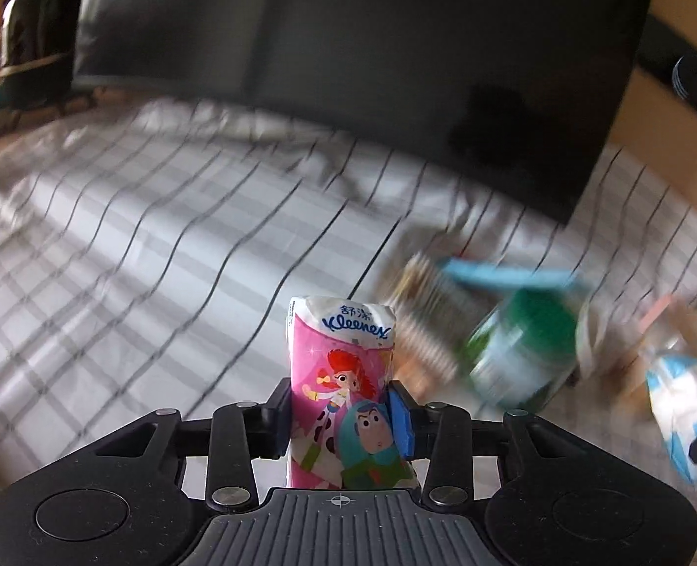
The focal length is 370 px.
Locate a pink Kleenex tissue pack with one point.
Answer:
(343,393)

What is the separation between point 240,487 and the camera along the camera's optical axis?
0.061 metres

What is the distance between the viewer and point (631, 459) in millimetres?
242

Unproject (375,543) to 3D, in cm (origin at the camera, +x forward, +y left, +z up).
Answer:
(4.7, -0.4, -4.0)

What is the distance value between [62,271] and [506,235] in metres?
0.468

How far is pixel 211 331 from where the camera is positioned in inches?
9.72

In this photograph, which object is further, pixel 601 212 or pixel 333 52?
pixel 601 212

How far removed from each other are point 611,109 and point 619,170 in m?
0.183

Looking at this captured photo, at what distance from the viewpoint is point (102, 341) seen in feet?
0.725

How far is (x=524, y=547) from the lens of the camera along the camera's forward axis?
0.041 metres

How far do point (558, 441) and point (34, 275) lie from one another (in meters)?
0.376

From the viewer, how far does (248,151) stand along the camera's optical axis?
0.396 metres

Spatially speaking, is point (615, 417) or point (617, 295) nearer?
point (615, 417)

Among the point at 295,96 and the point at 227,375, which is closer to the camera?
the point at 227,375

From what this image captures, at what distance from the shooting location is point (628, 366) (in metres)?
0.271

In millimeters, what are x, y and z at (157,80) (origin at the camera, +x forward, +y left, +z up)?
(384, 245, 269)

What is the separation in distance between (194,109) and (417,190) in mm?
305

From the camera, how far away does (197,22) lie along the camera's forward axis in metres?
0.334
